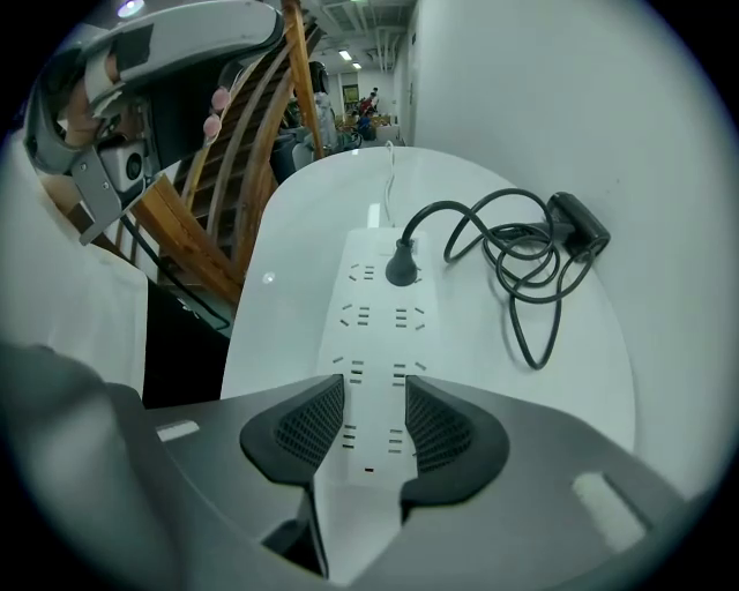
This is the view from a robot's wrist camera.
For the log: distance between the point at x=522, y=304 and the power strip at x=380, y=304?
16.3 cm
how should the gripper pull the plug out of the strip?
Grip the plug body rather than the cord and pull it straight out while holding the strip steady.
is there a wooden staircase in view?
Yes, there's a wooden staircase on the left behind the table.
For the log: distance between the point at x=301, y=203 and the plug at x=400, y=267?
23.6 cm
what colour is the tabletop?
white
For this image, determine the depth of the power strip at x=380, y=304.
13.8 cm
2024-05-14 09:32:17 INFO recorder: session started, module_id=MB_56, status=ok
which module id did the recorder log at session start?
MB_56
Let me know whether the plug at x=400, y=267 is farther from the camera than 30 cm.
No
